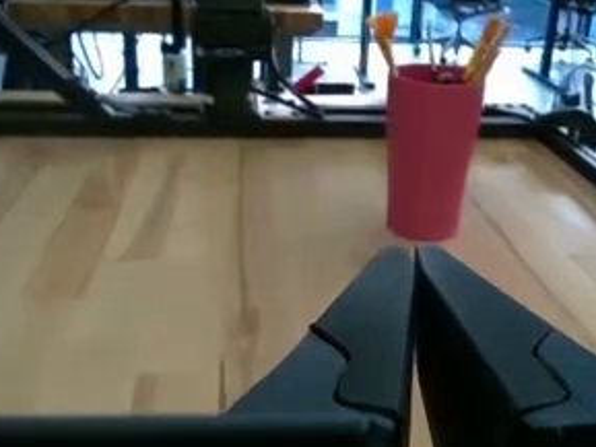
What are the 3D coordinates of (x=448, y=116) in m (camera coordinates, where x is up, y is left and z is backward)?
(0.078, -0.110, -0.480)

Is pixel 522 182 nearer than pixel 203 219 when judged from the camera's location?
No

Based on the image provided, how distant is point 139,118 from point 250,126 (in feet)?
0.395

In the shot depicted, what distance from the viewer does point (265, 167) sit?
0.673 m

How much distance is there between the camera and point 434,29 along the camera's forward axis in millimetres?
4708

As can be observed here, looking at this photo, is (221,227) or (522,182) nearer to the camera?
(221,227)

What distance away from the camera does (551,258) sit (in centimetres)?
50.8

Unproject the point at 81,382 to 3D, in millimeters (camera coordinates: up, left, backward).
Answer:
(-83, 114, -377)

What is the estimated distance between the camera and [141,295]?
1.498 feet

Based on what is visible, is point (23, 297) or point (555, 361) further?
point (23, 297)

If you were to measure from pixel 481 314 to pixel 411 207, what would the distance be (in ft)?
1.480

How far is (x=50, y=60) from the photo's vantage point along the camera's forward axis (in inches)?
28.09

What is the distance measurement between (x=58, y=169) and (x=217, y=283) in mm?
266

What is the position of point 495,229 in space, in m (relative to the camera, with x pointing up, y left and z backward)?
(-0.005, -0.166, -0.552)

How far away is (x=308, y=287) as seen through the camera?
0.467 meters

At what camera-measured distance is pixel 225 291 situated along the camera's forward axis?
46.3 cm

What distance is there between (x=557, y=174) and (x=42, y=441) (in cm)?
70.6

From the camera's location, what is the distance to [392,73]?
0.492m

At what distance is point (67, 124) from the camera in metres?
0.743

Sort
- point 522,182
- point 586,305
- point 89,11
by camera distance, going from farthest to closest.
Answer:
point 89,11
point 522,182
point 586,305

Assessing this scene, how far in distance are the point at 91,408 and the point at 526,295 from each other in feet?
0.933

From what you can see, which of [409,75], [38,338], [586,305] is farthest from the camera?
[409,75]

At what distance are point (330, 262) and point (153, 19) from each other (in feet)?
4.439
